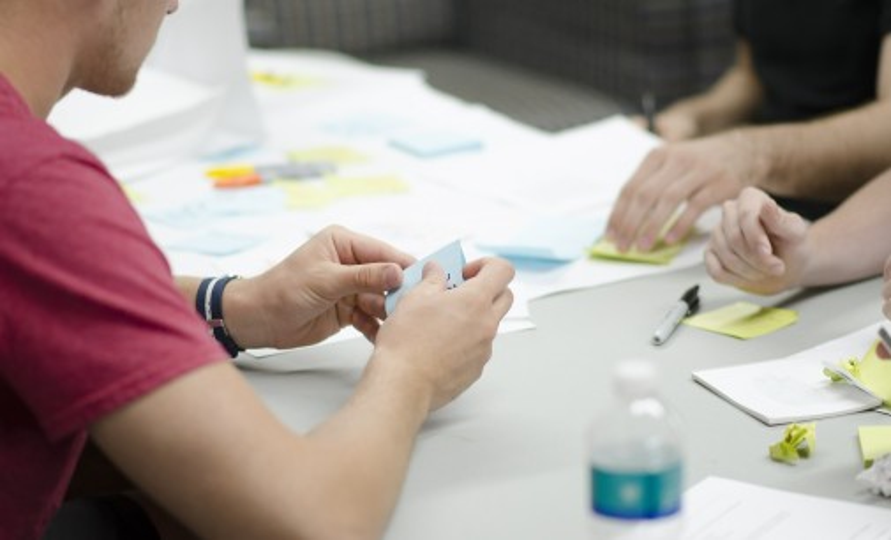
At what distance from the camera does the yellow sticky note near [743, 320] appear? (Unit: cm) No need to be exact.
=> The camera is 172cm from the yellow sticky note near [743, 320].
